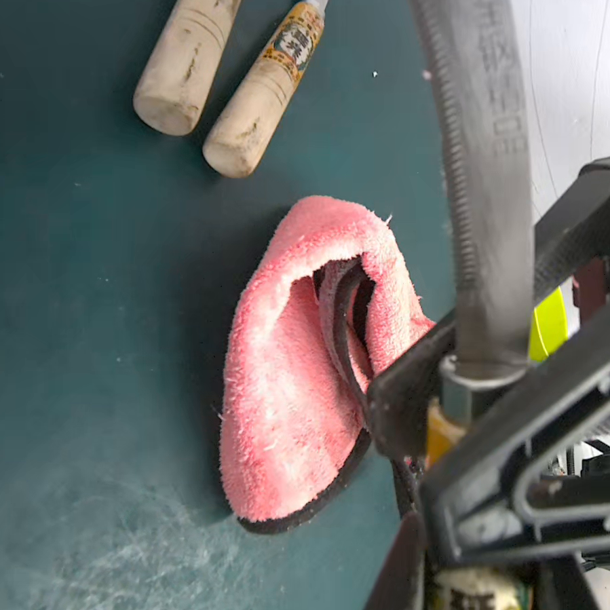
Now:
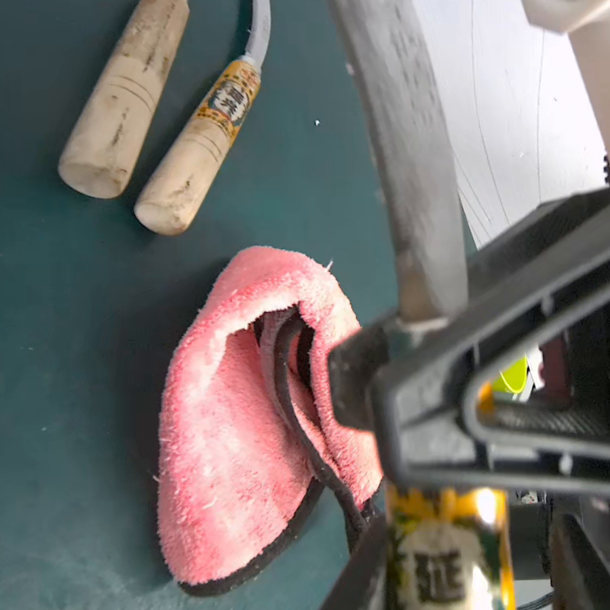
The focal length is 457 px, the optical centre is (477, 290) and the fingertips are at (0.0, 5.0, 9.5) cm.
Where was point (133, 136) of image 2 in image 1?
[204, 72]
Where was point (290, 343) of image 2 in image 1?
[349, 295]
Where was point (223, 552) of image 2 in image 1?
[282, 494]
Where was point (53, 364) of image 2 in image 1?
[126, 296]
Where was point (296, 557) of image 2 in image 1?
[344, 505]
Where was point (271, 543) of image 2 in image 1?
[324, 490]
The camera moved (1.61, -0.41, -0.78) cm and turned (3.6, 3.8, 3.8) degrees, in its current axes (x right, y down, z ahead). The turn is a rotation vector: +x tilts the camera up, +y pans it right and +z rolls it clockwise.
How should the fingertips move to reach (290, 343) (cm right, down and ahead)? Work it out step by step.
Same point in image 1: (349, 295)
Lens distortion: small
Without the rotation = (349, 295) rotated by (-3.6, -3.8, -3.8) degrees = (317, 334)
Disparity in x = 317 - 290 = 27 px
Pixels from centre = 317 - 477 = -160 px
Depth = (focal length · move right - pixels from centre · move ahead) / disparity = (457 · 1.61 - (-160) · (-0.78)) / 27 = (735.77 - 124.8) / 27 = 610.97 / 27 = 22.6 cm
Right of the camera = (x - centre x) · depth / focal length = (290 - 477) · 22.6 / 457 = -9.2 cm
Down from the camera = (y - centre y) · depth / focal length = (343 - 290) · 22.6 / 457 = 2.6 cm
Offset = (right, down, depth) - fingertips = (-9.2, 2.6, 22.6) - (0.0, 5.0, 9.5) = (-9.2, -2.4, 13.1) cm
Between the fingers? no
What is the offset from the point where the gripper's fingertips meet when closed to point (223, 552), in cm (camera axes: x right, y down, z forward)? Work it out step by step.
Same point in image 1: (282, 494)
Lens distortion: small
Without the rotation = (282, 494) rotated by (-3.6, -3.8, -3.8) degrees = (254, 551)
Disparity in x = 254 - 223 = 31 px
Pixels from centre = 254 - 477 = -223 px
Depth = (focal length · move right - pixels from centre · move ahead) / disparity = (457 · 1.61 - (-223) · (-0.78)) / 31 = (735.77 - 173.94) / 31 = 561.83 / 31 = 18.1 cm
Right of the camera ≈ -10.1 cm
Down from the camera ≈ 9.8 cm
Offset = (right, down, depth) - fingertips = (-10.1, 9.8, 18.1) - (0.0, 5.0, 9.5) = (-10.1, 4.8, 8.6) cm
Between the fingers? no
